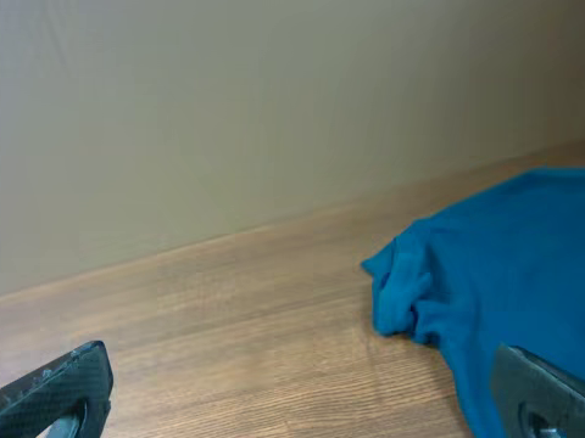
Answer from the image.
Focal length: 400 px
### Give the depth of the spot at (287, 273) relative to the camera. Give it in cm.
Maybe 49.3 cm.

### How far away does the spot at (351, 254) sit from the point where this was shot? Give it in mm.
That's 492 mm.

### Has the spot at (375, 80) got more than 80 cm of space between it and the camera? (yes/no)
No

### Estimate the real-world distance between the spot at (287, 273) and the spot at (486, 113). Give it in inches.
It's about 15.0 in.

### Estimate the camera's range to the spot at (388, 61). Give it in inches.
It's roughly 20.9 in from the lens.

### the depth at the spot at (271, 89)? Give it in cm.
Its depth is about 53.7 cm.

